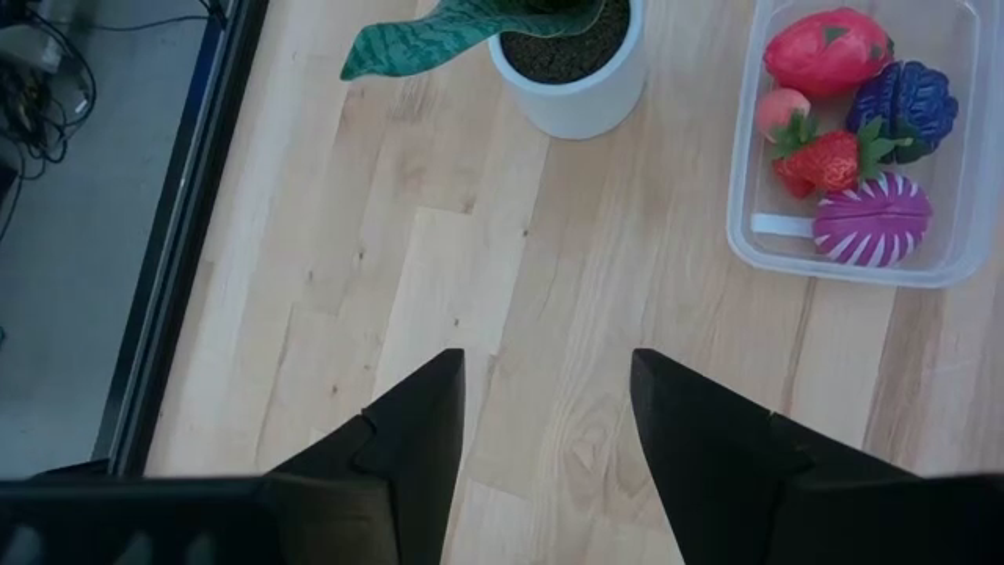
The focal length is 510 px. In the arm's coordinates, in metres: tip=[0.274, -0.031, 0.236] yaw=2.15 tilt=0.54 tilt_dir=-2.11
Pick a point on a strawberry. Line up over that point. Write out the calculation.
Strawberry: at (825, 160)
Spot straight below the gripper: (615, 362)
Offset right in the image ≈ 0.121 m
Offset up in the image ≈ 0.110 m
Image right, in the arm's axes = (cos(yaw), sin(yaw)) = (cos(2.15), sin(2.15)) = (-0.547, 0.837)
Image up, in the arm's axes = (-sin(yaw), cos(yaw)) = (-0.837, -0.547)
Move = offset right * image right + offset up * image up = 0.121 * (-0.547, 0.837) + 0.110 * (-0.837, -0.547) = (-0.158, 0.041) m
New position = tip + move = (0.274, -0.031) + (-0.158, 0.041) = (0.116, 0.010) m
Length of the move = sqrt((-0.158)^2 + 0.041^2) = 0.163 m
Lined up already (within 0.02 m)? 0.163 >= 0.02, so no
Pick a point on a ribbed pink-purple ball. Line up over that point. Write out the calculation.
Ribbed pink-purple ball: at (873, 220)
Spot straight below the gripper: (615, 362)
Offset right in the image ≈ 0.143 m
Offset up in the image ≈ 0.076 m
Image right, in the arm's axes = (cos(yaw), sin(yaw)) = (cos(2.15), sin(2.15)) = (-0.547, 0.837)
Image up, in the arm's axes = (-sin(yaw), cos(yaw)) = (-0.837, -0.547)
Move = offset right * image right + offset up * image up = 0.143 * (-0.547, 0.837) + 0.076 * (-0.837, -0.547) = (-0.142, 0.078) m
New position = tip + move = (0.274, -0.031) + (-0.142, 0.078) = (0.132, 0.047) m
Length of the move = sqrt((-0.142)^2 + 0.078^2) = 0.162 m
Lined up already (within 0.02 m)? 0.162 >= 0.02, so no
